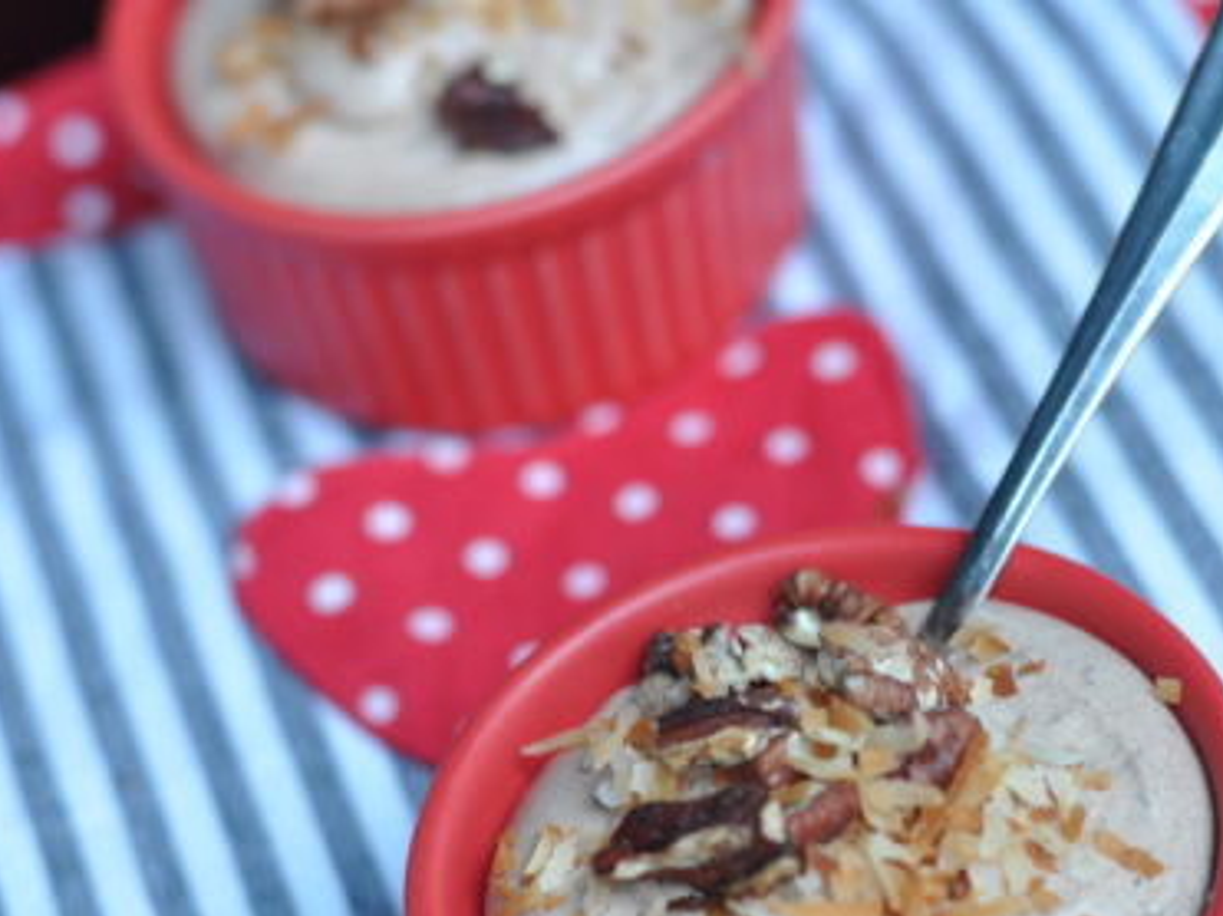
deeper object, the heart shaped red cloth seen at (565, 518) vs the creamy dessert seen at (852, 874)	the heart shaped red cloth
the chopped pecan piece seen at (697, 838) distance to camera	31.2 centimeters
